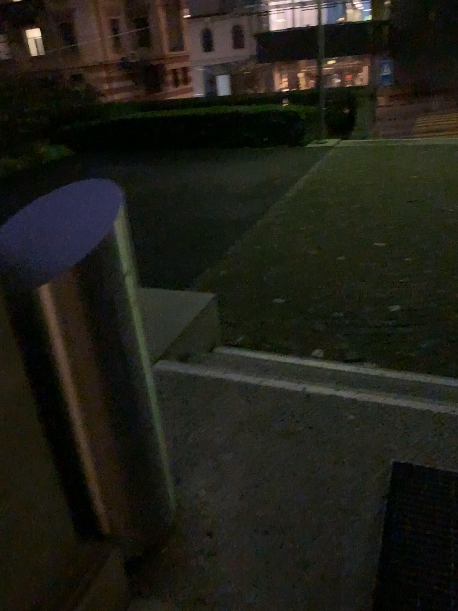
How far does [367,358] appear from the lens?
305 cm

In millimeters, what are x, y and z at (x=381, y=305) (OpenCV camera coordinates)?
(1124, 49, 3719)

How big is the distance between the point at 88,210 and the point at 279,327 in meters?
2.44

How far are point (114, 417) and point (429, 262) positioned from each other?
3.76 m

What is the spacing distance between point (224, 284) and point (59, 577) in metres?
3.24

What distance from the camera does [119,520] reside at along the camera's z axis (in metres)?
1.37

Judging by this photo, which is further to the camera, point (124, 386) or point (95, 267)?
point (124, 386)

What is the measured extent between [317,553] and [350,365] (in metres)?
1.41

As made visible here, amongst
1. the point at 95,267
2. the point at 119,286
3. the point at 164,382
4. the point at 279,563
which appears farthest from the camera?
the point at 164,382

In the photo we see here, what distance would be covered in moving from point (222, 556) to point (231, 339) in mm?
1949

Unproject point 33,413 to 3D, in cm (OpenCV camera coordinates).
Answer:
(-42, 24, 109)

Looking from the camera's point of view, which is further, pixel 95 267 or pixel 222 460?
pixel 222 460

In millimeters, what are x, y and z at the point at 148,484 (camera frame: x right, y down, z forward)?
(-227, 527, 1444)

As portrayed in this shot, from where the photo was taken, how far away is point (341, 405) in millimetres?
2061

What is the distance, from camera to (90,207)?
1.24 m

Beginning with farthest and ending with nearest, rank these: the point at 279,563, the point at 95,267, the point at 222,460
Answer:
the point at 222,460
the point at 279,563
the point at 95,267

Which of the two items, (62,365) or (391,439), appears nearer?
(62,365)

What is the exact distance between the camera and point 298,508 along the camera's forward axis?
162cm

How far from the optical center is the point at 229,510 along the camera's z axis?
163 centimetres

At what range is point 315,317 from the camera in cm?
363

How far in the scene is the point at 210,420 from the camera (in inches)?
80.9

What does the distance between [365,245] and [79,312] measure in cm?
410

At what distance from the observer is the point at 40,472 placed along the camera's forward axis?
1.10 meters
